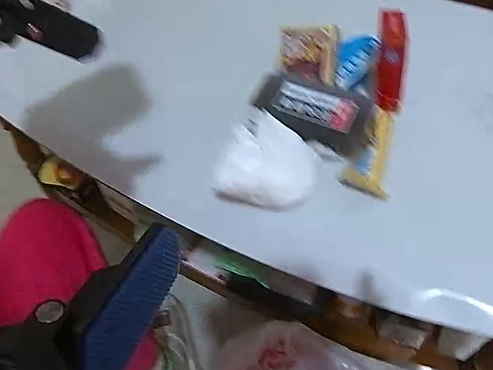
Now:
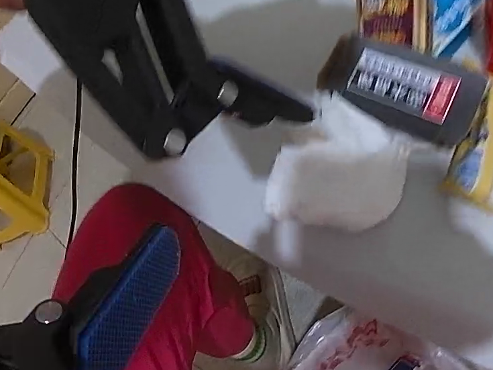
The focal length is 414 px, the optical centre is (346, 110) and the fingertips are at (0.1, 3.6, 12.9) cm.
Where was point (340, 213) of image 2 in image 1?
[267, 188]
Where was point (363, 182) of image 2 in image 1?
[284, 169]
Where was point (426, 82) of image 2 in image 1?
[333, 105]
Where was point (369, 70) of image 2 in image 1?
[288, 94]
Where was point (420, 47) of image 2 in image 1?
[329, 84]
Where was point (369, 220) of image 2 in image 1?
[290, 197]
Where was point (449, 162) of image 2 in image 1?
[348, 161]
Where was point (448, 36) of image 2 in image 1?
[349, 81]
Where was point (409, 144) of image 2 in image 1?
[318, 147]
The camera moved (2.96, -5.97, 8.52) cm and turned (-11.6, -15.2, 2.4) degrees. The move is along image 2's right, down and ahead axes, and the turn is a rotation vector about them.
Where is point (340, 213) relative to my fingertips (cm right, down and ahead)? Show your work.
Match in image 1: (267, 188)
Lens distortion: small
Without the rotation = (267, 188) rotated by (11.6, 15.2, -2.4) degrees = (380, 103)
Shift in y = 103 − 213 = -110 px
Pixels from centre = 103 − 110 = -7 px
Depth = (focal length × move down − pixels from centre × move ahead) / shift = (414 × (-5.97) − (-7) × 8.52) / (-110) = (-2471.58 − (-59.64)) / (-110) = -2411.94 / (-110) = 21.9 cm
Right of the camera ≈ -0.3 cm
Down from the camera ≈ 5.6 cm
From the fingertips = (right, down, depth) − fingertips = (-0.3, 5.6, 21.9) − (0.1, 3.6, 12.9) = (-0.4, 2.0, 9.0) cm
Between the fingers? no
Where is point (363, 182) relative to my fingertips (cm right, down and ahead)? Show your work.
Match in image 1: (284, 169)
Lens distortion: small
Without the rotation = (284, 169) rotated by (11.6, 15.2, -2.4) degrees = (396, 84)
Shift in y = 84 − 182 = -98 px
Pixels from centre = 84 − 110 = -26 px
Depth = (focal length × move down − pixels from centre × move ahead) / shift = (414 × (-5.97) − (-26) × 8.52) / (-98) = (-2471.58 − (-221.52)) / (-98) = -2250.06 / (-98) = 23.0 cm
Right of the camera = (x − centre x) × depth / focal length = (363 − 346) × 23.0 / 414 = 0.9 cm
Down from the camera = (y − centre y) × depth / focal length = (182 − 110) × 23.0 / 414 = 4.0 cm
From the fingertips = (right, down, depth) − fingertips = (0.9, 4.0, 23.0) − (0.1, 3.6, 12.9) = (0.8, 0.4, 10.1) cm
Between the fingers? no
